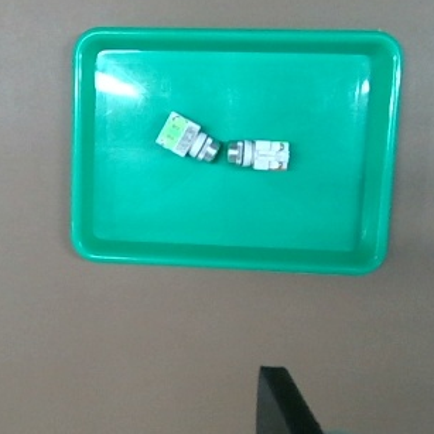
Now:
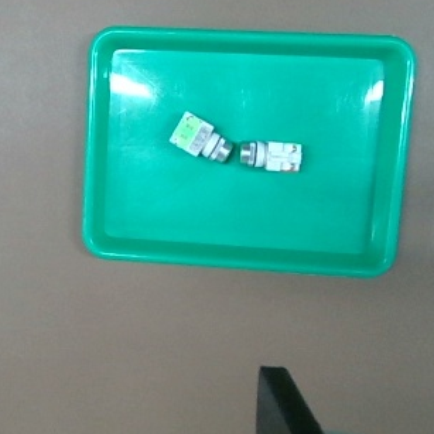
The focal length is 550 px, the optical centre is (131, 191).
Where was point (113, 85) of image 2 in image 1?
[99, 86]
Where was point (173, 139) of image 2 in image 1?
[159, 139]
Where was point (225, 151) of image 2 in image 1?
[212, 151]
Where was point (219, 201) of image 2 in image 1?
[208, 201]
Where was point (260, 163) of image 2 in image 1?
[248, 162]
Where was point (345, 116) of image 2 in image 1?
[333, 113]
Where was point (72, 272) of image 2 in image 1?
[63, 275]
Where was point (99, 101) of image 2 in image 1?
[85, 103]
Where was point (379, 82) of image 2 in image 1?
[366, 78]
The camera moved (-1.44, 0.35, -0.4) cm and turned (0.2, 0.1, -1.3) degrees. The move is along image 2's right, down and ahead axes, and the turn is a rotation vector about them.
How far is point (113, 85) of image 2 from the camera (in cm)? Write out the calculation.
Same point in image 1: (99, 86)
Lens distortion: small
With the camera's turn undone = (99, 86) rotated by (-0.2, -0.1, 1.3) degrees = (100, 87)
Parallax in x = 100 - 113 = -13 px
Pixels from centre = 100 - 131 = -31 px
Depth = (focal length × move right - pixels from centre × move ahead) / parallax = (550 × (-1.44) - (-31) × (-0.4)) / (-13) = (-792 - 12.4) / (-13) = -804.4 / (-13) = 61.9 cm
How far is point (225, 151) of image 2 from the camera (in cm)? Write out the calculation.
Same point in image 1: (212, 151)
Lens distortion: small
With the camera's turn undone = (212, 151) rotated by (-0.2, -0.1, 1.3) degrees = (212, 155)
Parallax in x = 212 - 225 = -13 px
Pixels from centre = 212 - 131 = 81 px
Depth = (focal length × move right - pixels from centre × move ahead) / parallax = (550 × (-1.44) - 81 × (-0.4)) / (-13) = (-792 - (-32.4)) / (-13) = -759.6 / (-13) = 58.4 cm
